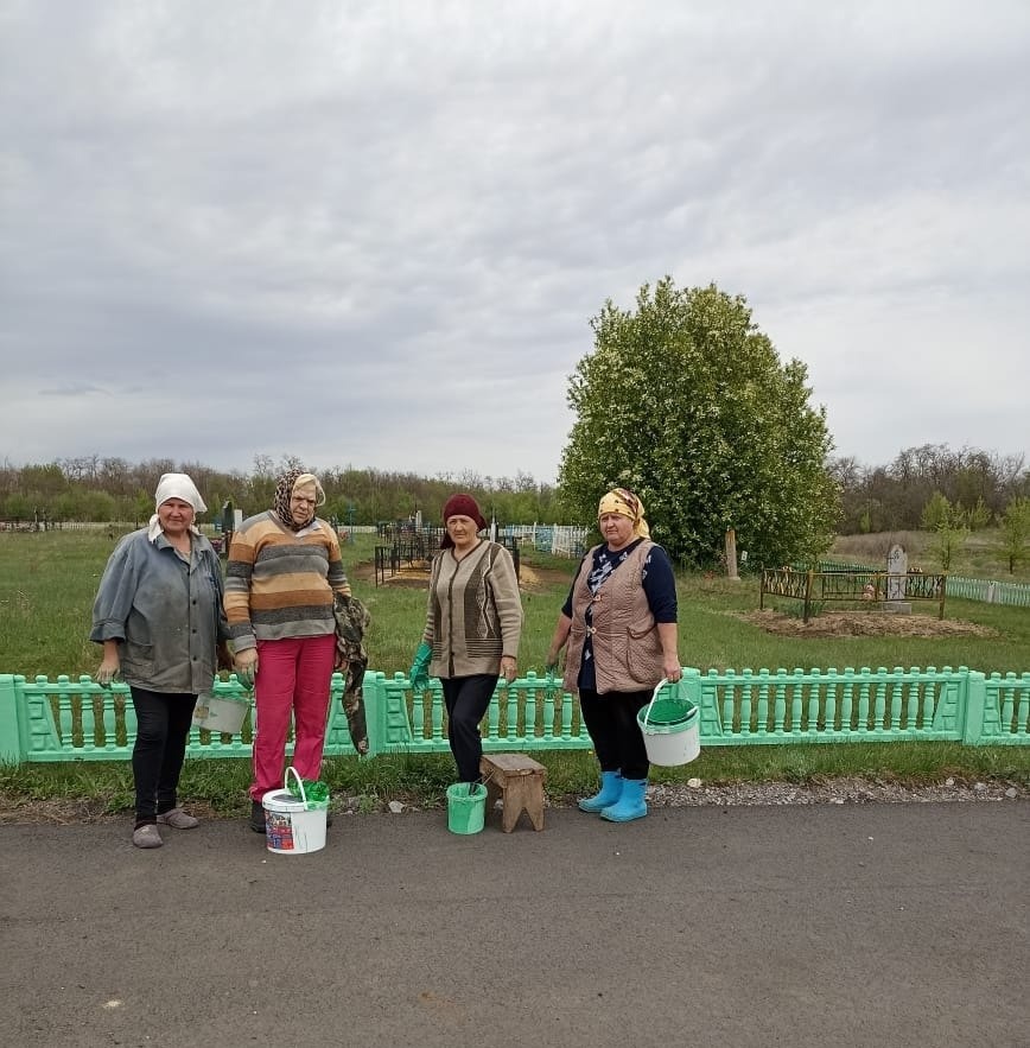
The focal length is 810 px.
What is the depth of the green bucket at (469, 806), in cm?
425.8
